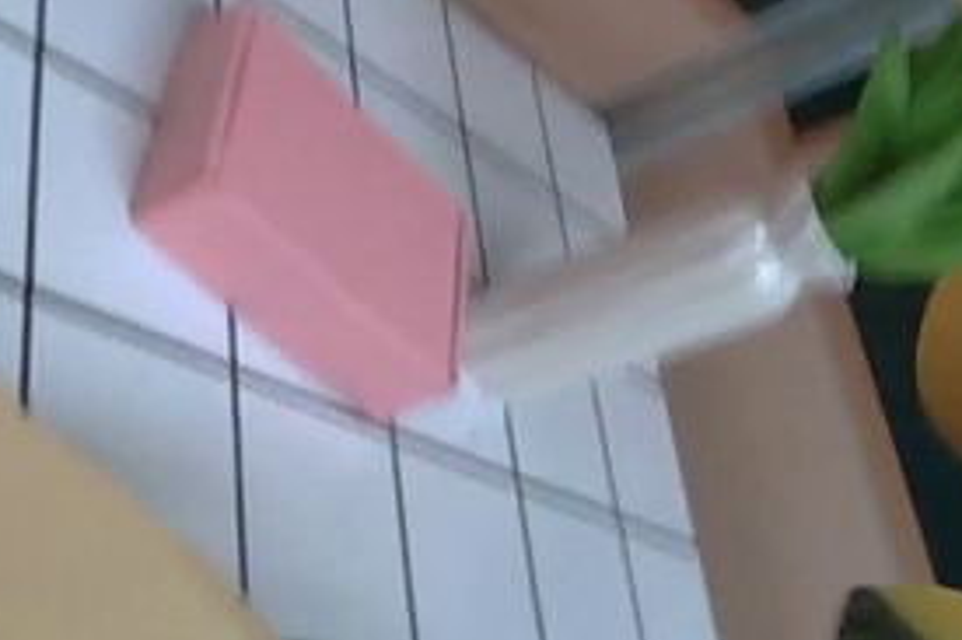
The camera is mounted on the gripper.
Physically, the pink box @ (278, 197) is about 16.3 centimeters in length.
